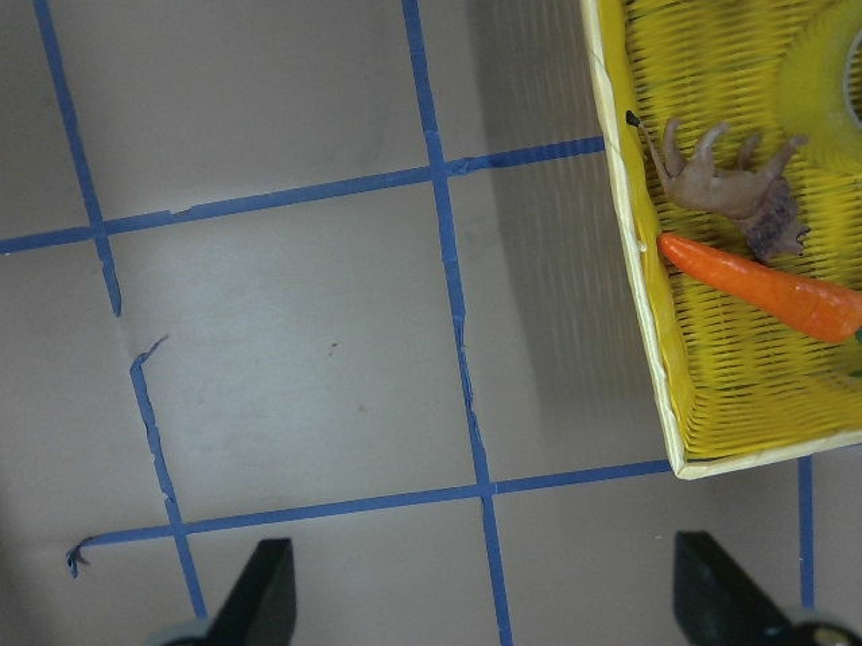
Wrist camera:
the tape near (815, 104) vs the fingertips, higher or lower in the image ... higher
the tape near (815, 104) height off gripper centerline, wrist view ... up: 0.16 m
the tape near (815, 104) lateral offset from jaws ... right: 0.21 m
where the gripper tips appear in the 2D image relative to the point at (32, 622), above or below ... above
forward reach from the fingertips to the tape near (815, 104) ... 0.22 m
